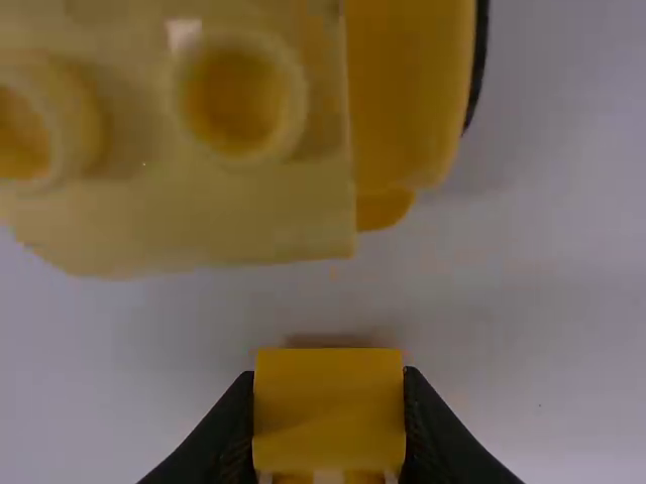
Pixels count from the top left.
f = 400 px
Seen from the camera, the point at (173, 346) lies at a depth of 93 millimeters.
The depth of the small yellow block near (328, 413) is 80 millimeters.
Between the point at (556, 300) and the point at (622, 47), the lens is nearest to the point at (622, 47).
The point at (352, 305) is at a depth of 87 millimeters.
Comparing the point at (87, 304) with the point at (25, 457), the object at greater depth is the point at (25, 457).
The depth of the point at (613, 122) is 67 millimeters.
